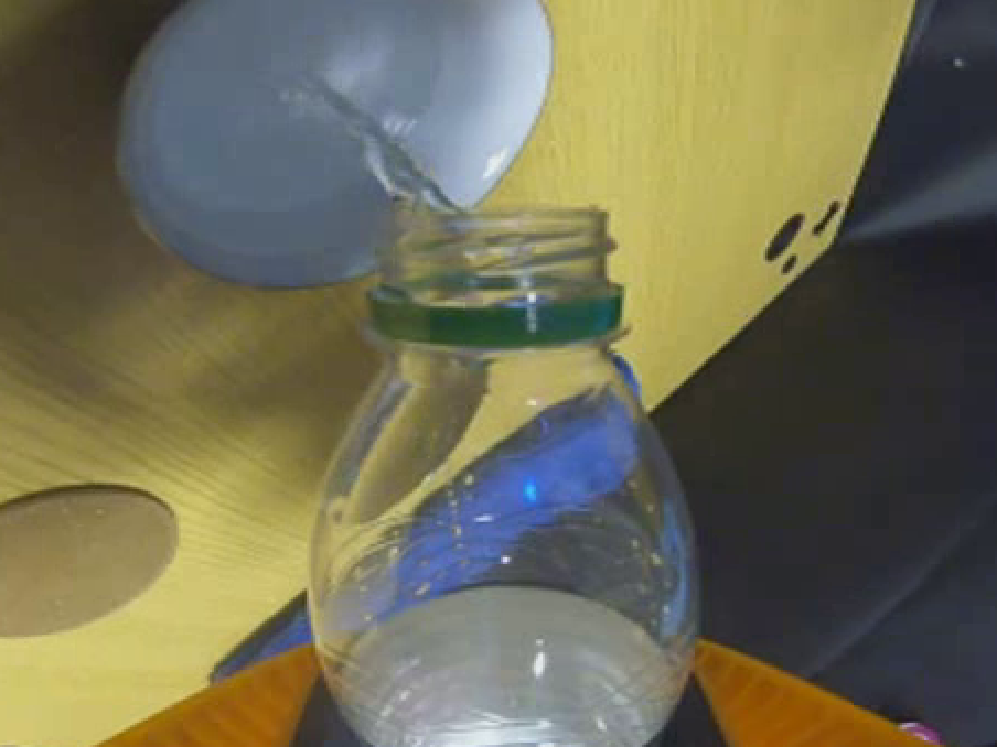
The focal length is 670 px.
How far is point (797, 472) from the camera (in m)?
0.475
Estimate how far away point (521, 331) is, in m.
0.085
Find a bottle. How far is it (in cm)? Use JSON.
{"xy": [506, 554], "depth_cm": 9.1}
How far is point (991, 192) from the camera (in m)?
0.459
